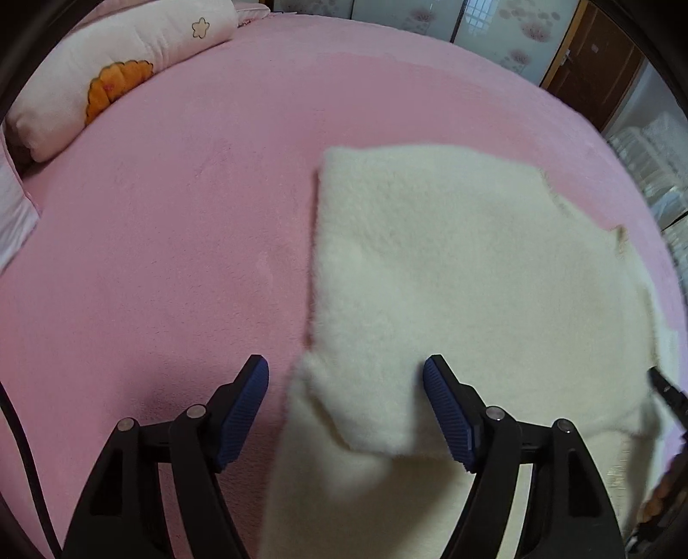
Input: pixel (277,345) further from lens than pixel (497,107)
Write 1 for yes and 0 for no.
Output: 0
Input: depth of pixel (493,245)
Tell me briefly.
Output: It's about 15.9 cm away.
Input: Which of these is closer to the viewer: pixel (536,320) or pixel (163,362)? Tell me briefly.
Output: Pixel (163,362), it seems.
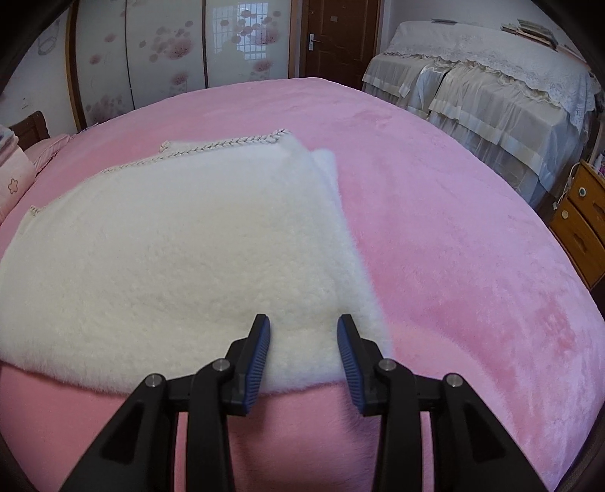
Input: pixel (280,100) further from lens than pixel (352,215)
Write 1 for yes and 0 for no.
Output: 1
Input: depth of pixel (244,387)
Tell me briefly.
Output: It's about 6.8 cm away.
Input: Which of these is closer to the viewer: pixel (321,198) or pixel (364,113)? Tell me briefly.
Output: Pixel (321,198), it seems.
